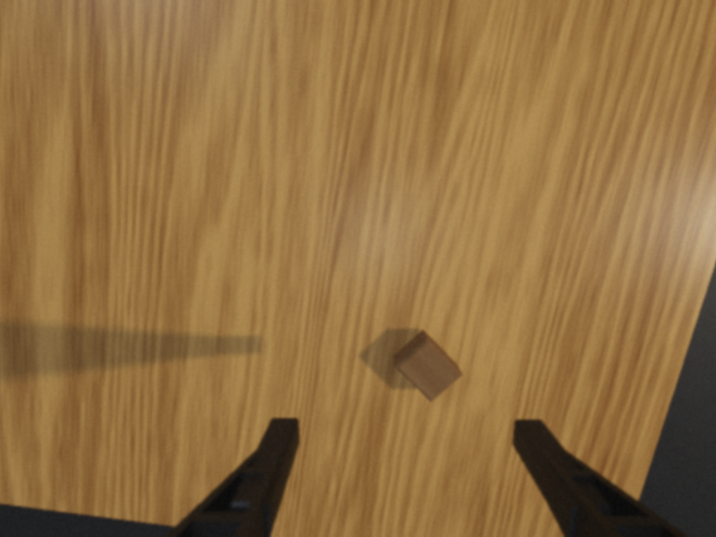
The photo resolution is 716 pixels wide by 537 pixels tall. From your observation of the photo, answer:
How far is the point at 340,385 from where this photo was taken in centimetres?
17.4

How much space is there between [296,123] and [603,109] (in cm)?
13.5

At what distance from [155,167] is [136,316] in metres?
0.071

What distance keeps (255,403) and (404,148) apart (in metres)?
0.143

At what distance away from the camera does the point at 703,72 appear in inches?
5.71

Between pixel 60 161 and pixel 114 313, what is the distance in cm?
7.2

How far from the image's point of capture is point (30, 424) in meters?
0.183

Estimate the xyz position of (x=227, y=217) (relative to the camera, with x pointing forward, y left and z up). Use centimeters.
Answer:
(16.2, 6.0, 2.4)

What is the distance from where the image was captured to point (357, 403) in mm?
176

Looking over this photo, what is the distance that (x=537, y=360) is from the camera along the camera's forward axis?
0.554 ft

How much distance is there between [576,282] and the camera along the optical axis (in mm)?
162

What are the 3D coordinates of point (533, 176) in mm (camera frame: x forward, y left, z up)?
(155, -79, 41)

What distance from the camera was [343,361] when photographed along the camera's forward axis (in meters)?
0.172

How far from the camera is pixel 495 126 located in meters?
0.152
